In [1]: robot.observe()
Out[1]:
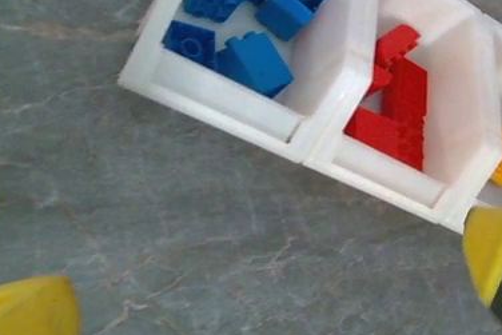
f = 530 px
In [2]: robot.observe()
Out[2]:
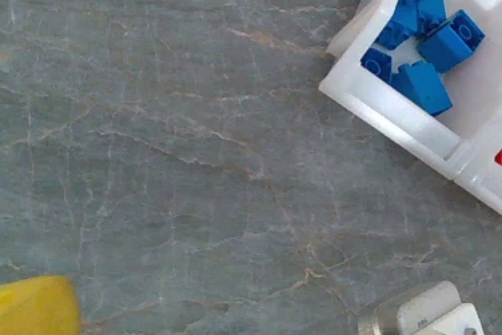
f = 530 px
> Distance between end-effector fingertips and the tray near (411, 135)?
10.8 inches
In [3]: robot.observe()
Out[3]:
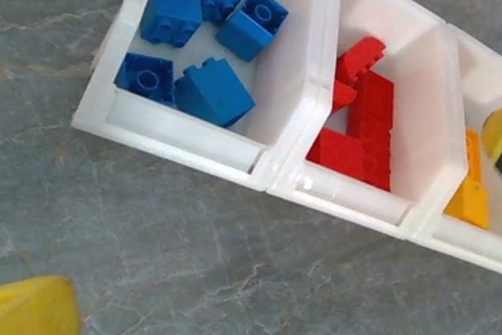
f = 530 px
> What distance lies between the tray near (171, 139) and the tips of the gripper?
8.9 inches
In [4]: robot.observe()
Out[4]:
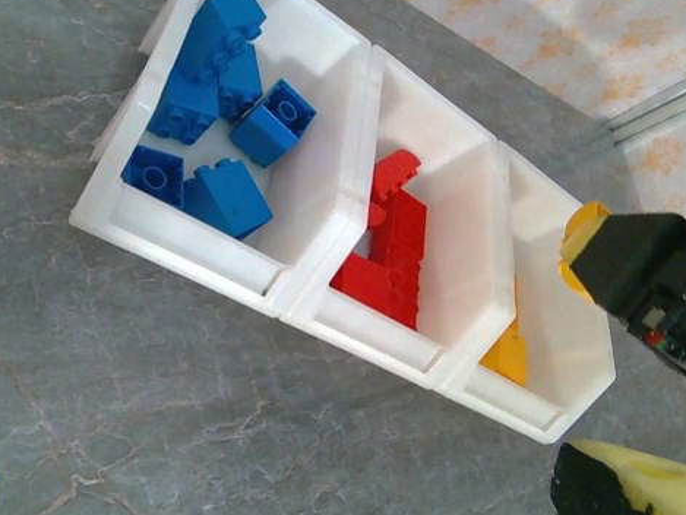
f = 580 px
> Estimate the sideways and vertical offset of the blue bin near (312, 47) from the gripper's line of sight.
right by 1.0 inches and up by 1.4 inches
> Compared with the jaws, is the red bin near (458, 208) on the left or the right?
right
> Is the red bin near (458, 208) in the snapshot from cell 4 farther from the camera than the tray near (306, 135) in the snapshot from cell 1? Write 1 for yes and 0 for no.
1
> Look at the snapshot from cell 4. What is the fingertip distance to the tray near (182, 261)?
7.8 inches
